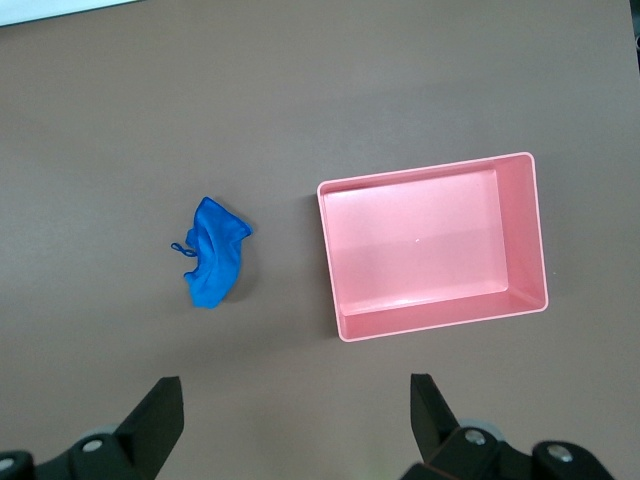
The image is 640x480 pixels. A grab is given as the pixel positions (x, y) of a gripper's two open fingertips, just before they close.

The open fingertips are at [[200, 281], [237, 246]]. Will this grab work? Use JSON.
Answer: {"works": false, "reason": "too_narrow"}

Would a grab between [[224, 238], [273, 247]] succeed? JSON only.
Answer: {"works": false, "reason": "finger_hits_object"}

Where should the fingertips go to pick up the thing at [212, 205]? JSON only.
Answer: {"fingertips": [[194, 256], [245, 261]]}

